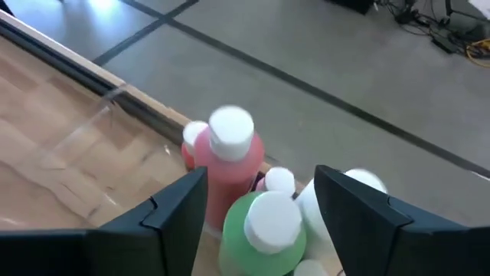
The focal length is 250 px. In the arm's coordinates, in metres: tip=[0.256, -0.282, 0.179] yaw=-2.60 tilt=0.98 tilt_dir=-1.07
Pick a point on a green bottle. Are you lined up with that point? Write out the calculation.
Green bottle: pixel (260, 229)
Spot straight below the gripper: (262, 196)
Gap right in the image ≈ 0.000 m
Gap up in the image ≈ -0.016 m
Image right, in the arm's axes = (cos(yaw), sin(yaw)) = (cos(-2.60), sin(-2.60)) = (-0.857, -0.516)
Image up, in the arm's axes = (-sin(yaw), cos(yaw)) = (0.516, -0.857)
Move = gap right × image right + gap up × image up = 0.000 × (-0.857, -0.516) + (-0.016) × (0.516, -0.857) = (-0.008, 0.014) m
New position = tip + move = (0.256, -0.282) + (-0.008, 0.014) = (0.248, -0.268) m
Distance to move = √((-0.008)² + 0.014²) = 0.016 m
Lined up (within 0.02 m)? 0.016 < 0.02, so yes
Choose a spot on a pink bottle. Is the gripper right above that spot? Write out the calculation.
Pink bottle: pixel (228, 156)
Spot straight below the gripper: (262, 196)
Gap right in the image ≈ -0.018 m
Gap up in the image ≈ 0.031 m
Image right, in the arm's axes = (cos(yaw), sin(yaw)) = (cos(-2.60), sin(-2.60)) = (-0.857, -0.516)
Image up, in the arm's axes = (-sin(yaw), cos(yaw)) = (0.516, -0.857)
Move = gap right × image right + gap up × image up = -0.018 × (-0.857, -0.516) + 0.031 × (0.516, -0.857) = (0.031, -0.017) m
New position = tip + move = (0.256, -0.282) + (0.031, -0.017) = (0.287, -0.299) m
Distance to move = √(0.031² + (-0.017)²) = 0.035 m
Lined up (within 0.02 m)? 0.035 ≥ 0.02, so no
